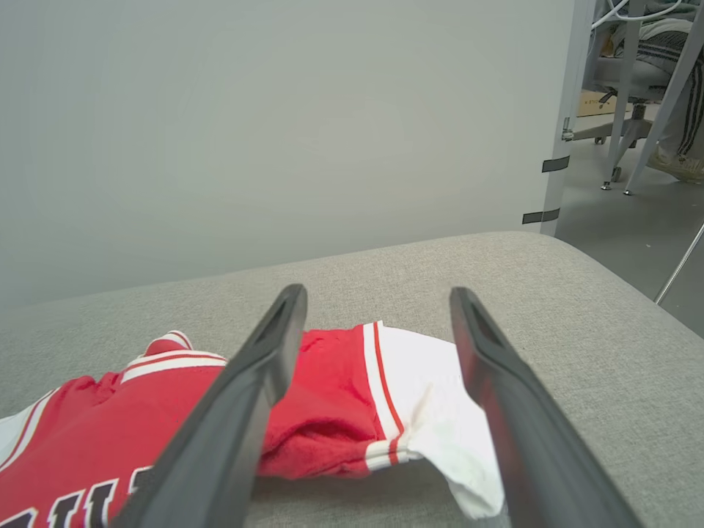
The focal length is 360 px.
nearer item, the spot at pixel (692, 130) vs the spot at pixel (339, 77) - The spot at pixel (339, 77)
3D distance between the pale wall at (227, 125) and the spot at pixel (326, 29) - 20 cm
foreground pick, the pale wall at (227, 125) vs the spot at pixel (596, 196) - The pale wall at (227, 125)
